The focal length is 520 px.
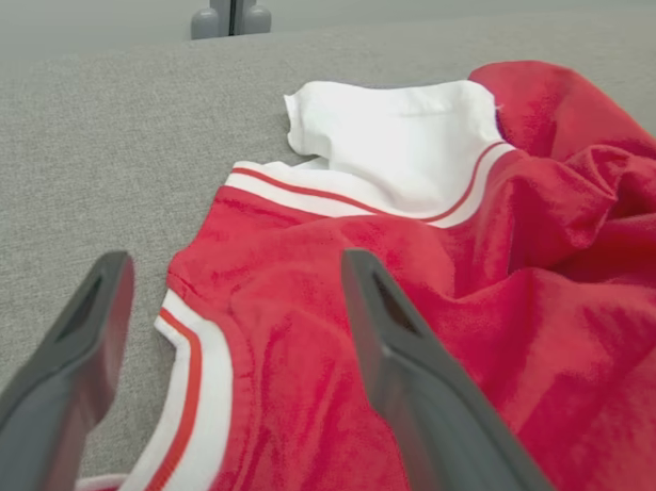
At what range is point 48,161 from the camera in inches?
10.02

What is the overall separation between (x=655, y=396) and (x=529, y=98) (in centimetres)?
16.7

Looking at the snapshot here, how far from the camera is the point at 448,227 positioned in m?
0.239

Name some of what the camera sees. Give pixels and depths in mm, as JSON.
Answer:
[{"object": "garment", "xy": [527, 321], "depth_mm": 189}]

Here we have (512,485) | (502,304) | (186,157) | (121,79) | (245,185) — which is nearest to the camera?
(512,485)

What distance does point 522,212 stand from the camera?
213mm

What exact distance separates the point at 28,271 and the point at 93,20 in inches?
20.38

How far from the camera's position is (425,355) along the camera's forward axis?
81mm

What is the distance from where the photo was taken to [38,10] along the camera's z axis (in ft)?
1.853

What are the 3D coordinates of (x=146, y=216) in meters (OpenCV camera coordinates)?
(-0.086, -0.014, 0.239)

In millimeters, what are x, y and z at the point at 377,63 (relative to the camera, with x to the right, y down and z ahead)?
(34, -130, 378)

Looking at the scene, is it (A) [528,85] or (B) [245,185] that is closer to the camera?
(B) [245,185]

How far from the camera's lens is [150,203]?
9.64 inches

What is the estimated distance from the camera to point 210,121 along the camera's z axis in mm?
299

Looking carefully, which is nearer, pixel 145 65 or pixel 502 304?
pixel 502 304

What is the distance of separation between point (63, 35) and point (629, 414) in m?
0.680

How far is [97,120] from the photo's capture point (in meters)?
0.285

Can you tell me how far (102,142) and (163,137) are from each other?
0.110ft
